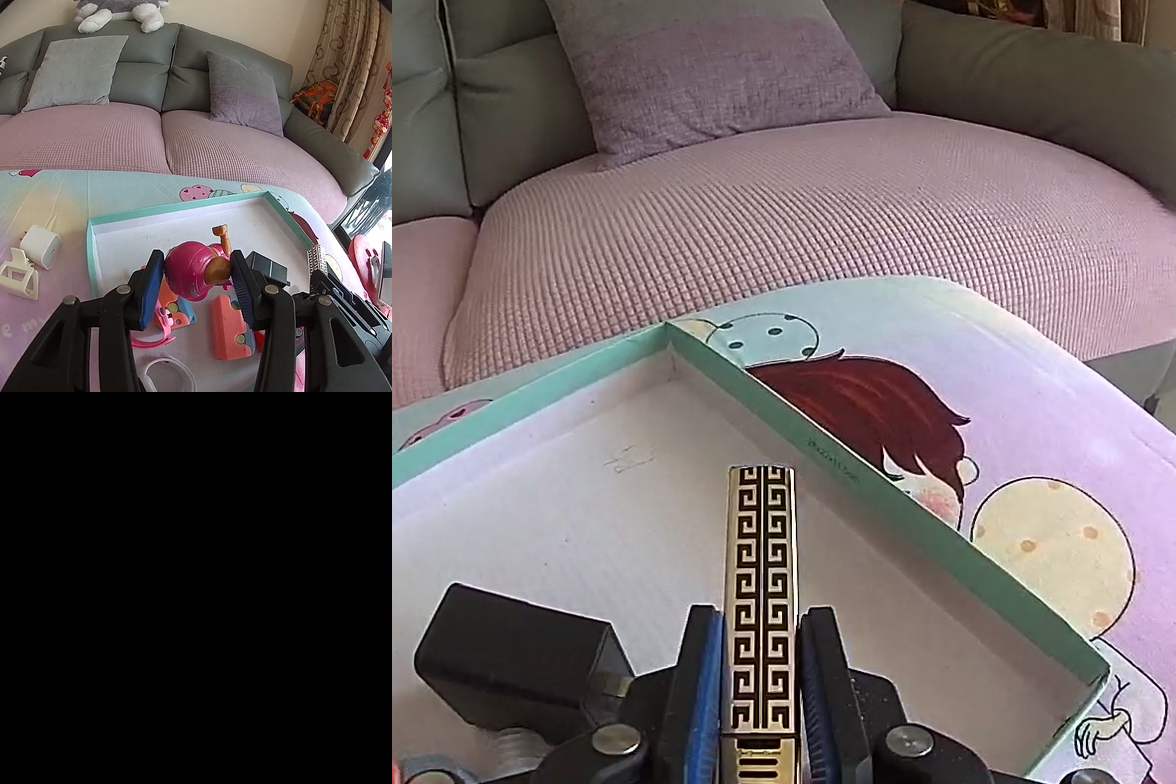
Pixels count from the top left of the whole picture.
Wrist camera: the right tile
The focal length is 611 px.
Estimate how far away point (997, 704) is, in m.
0.156
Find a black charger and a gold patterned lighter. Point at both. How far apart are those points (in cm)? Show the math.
Black charger: pixel (516, 657), depth ≈ 14.0 cm
Gold patterned lighter: pixel (763, 637), depth ≈ 10.8 cm
Offset in the image plane ≈ 6.4 cm
Depth offset = 14.0 - 10.8 = 3.2 cm
Total distance = √(offset in the image plane² + depth offset²) = √(6.4² + 3.2²) = 7.2 cm
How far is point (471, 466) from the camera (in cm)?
24.5
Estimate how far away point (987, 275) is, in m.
0.453
